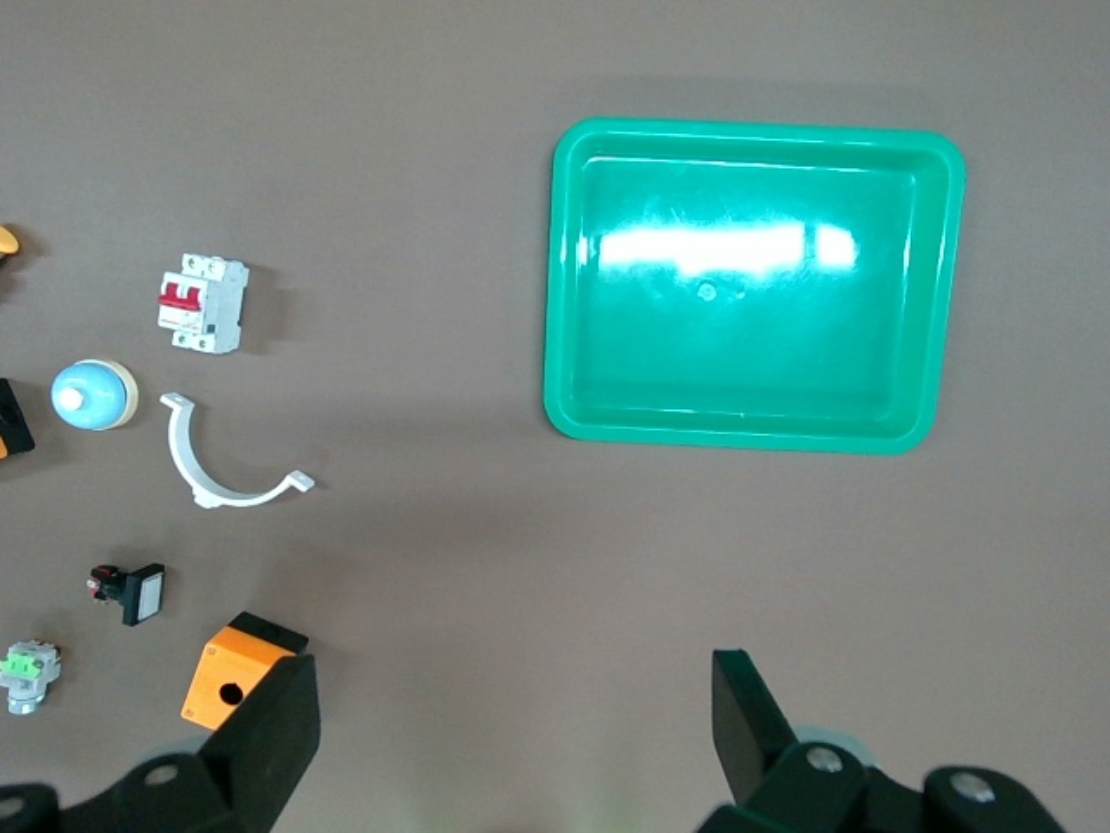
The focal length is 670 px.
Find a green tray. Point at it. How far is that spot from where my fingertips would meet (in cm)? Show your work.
Where the fingertips would meet: at (514, 663), depth ≈ 16.4 cm
Green tray: at (750, 282), depth ≈ 58.0 cm
Ahead = object depth - fingertip depth = 58.0 - 16.4 = 41.6 cm
Right of the fingertips ≈ 17.6 cm
Down from the fingertips ≈ -17.8 cm
Straight-line distance = √(ahead² + right² + down²) = √(41.6² + 17.6² + (-17.8)²) = 48.6 cm
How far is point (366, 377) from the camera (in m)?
0.603
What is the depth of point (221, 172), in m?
0.578
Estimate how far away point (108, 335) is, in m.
0.603
